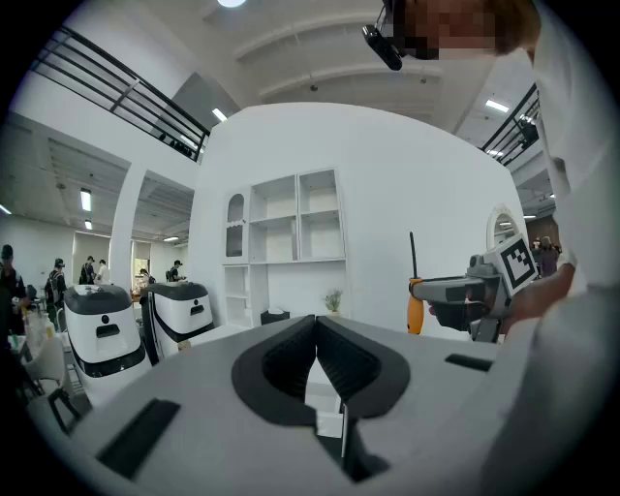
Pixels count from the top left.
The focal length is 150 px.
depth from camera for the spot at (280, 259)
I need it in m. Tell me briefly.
Somewhere near 1.21 m.
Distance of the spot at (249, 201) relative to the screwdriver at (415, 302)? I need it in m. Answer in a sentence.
The distance is about 1.17 m.
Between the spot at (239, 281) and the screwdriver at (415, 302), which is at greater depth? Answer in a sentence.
The spot at (239, 281) is deeper.
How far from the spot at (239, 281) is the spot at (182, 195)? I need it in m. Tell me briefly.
About 2.40 m apart.
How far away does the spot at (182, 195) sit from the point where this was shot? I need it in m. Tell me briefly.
Depth: 2.15 m.
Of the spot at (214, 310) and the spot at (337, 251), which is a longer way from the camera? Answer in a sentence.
The spot at (214, 310) is the more distant one.
